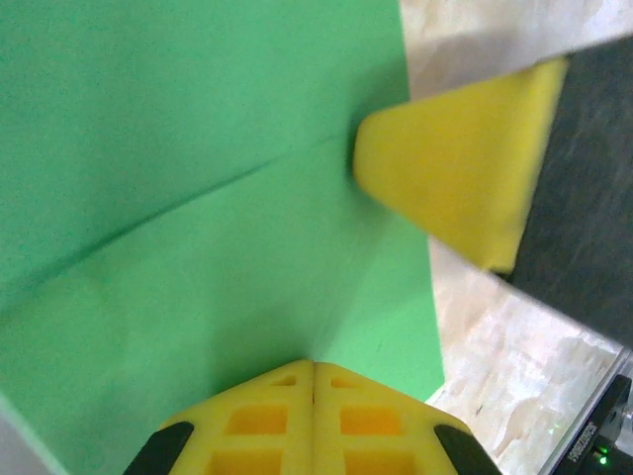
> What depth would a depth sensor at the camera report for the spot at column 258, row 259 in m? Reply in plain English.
Roughly 0.079 m.
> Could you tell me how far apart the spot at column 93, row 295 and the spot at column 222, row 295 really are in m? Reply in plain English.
About 0.022 m, straight-line.
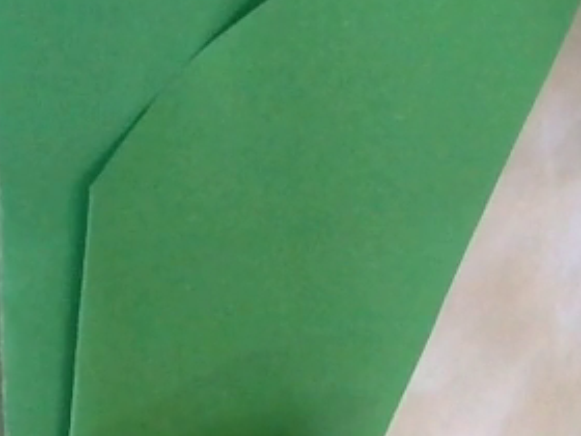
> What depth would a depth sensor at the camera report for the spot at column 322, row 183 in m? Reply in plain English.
Roughly 0.083 m.
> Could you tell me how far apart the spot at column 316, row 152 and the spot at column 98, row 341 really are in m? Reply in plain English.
About 0.028 m, straight-line.
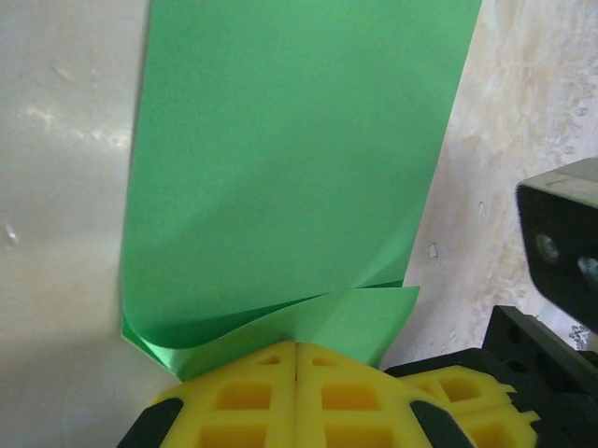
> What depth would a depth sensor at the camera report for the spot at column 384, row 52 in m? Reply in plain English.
Roughly 0.087 m.
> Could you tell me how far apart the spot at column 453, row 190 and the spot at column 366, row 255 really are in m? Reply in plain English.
About 0.062 m, straight-line.
